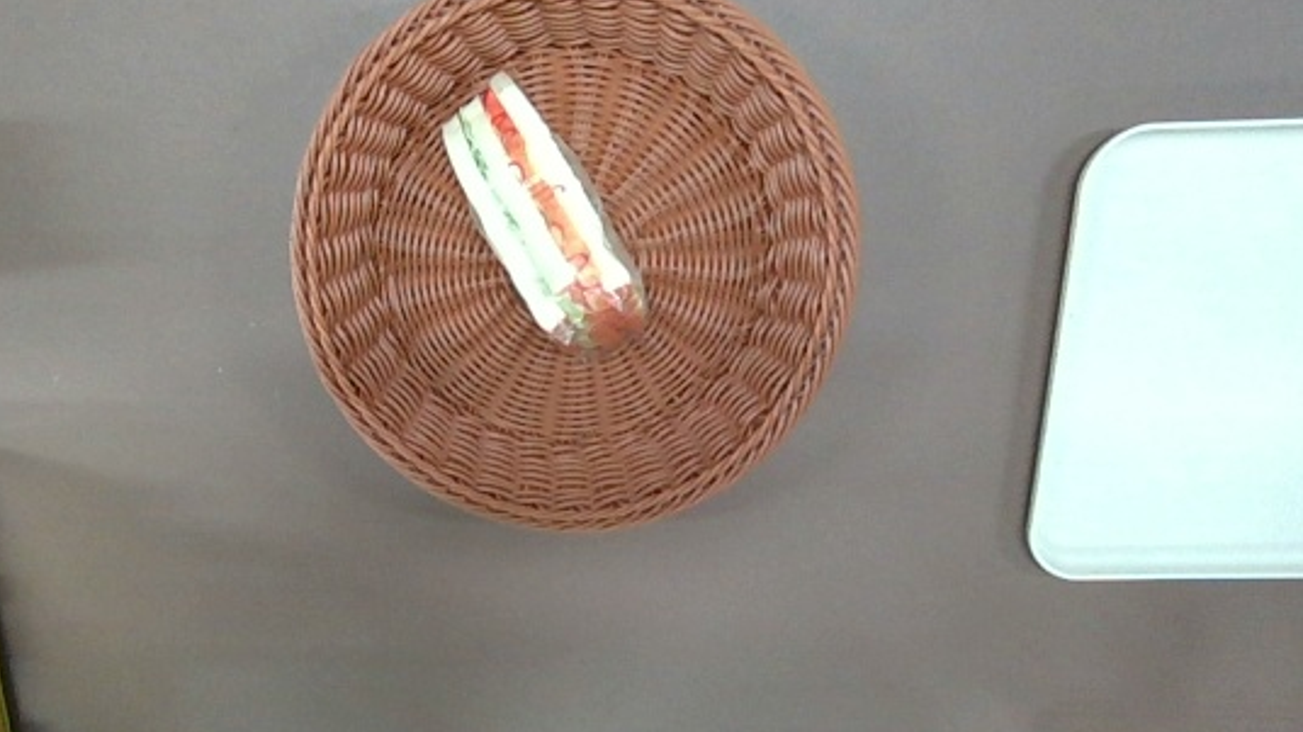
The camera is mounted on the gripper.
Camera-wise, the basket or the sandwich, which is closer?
the sandwich
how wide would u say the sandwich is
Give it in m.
0.052 m
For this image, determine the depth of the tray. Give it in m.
0.538 m
